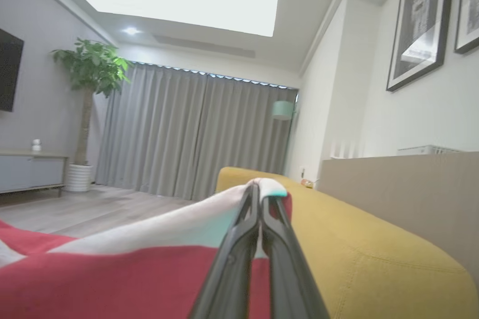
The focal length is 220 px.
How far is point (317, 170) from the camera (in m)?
1.765
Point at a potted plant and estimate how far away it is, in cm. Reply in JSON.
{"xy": [95, 67], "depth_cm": 276.0}
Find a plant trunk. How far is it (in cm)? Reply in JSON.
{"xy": [87, 100], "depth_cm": 296.5}
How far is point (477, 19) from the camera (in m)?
0.780
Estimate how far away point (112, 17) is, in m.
3.069
